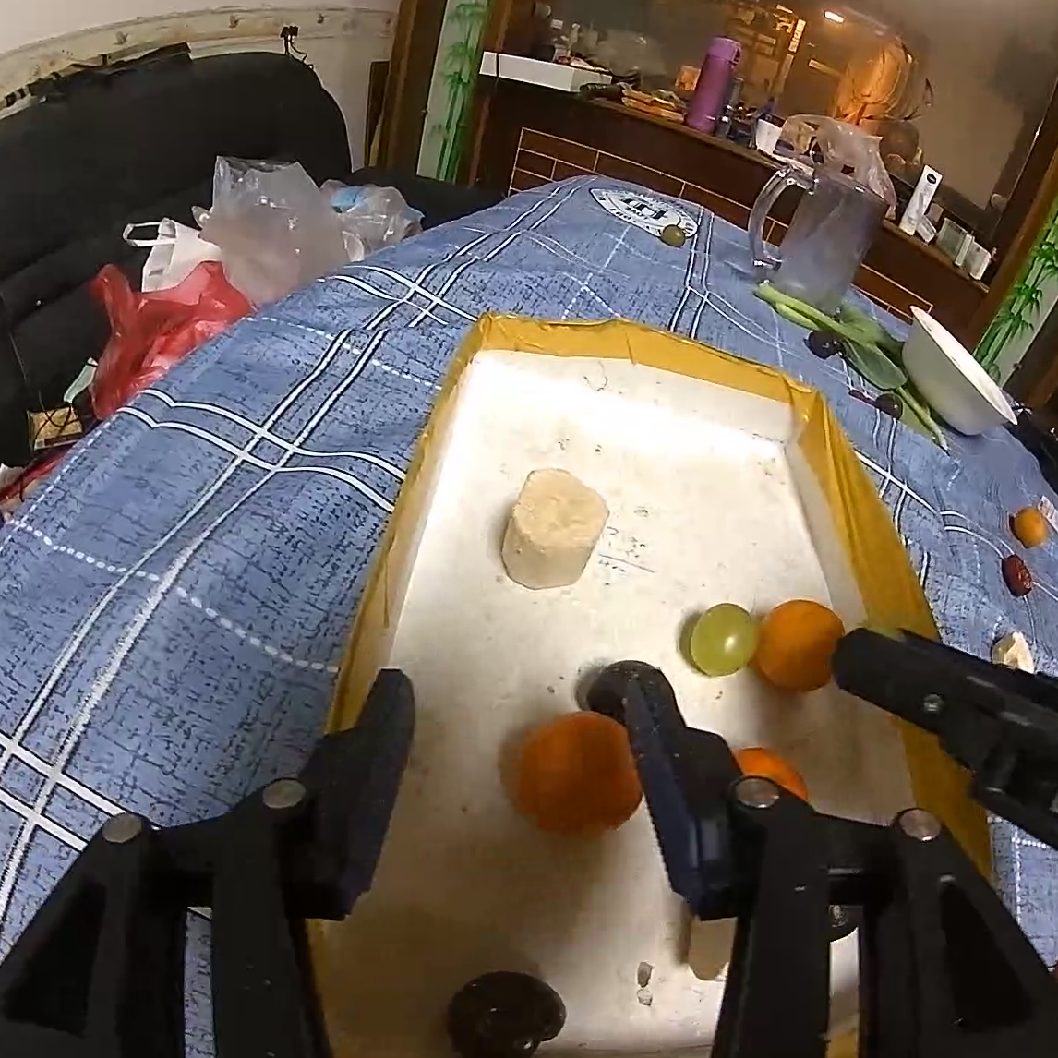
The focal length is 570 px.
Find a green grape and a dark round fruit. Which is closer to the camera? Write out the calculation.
Green grape: pixel (726, 636), depth: about 18.4 cm
Dark round fruit: pixel (500, 1015), depth: about 9.4 cm
Depths: 9.4 < 18.4
Closer: dark round fruit
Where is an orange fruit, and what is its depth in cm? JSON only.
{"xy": [798, 636], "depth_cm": 17.7}
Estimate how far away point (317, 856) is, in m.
0.067
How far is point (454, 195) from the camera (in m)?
1.058
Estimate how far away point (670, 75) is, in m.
0.968
